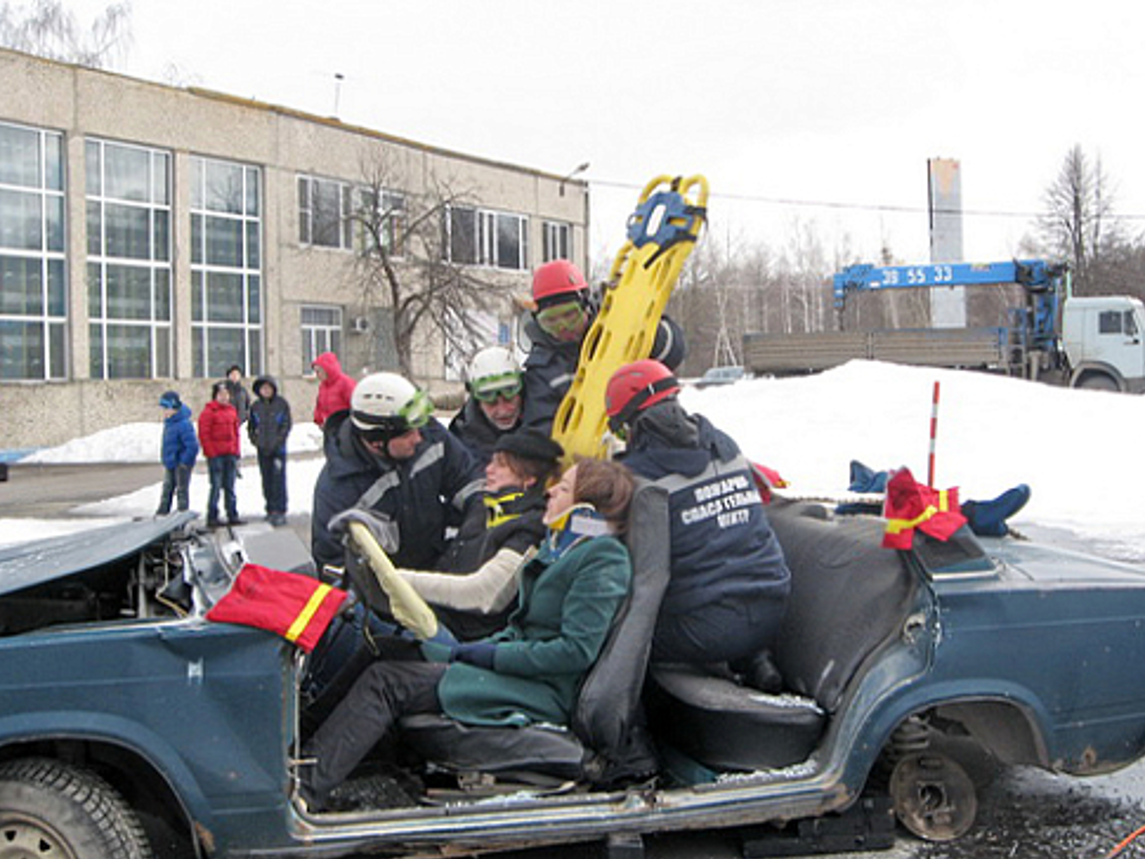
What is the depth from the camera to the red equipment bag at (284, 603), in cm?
351.0
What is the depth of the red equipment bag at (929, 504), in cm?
404.3
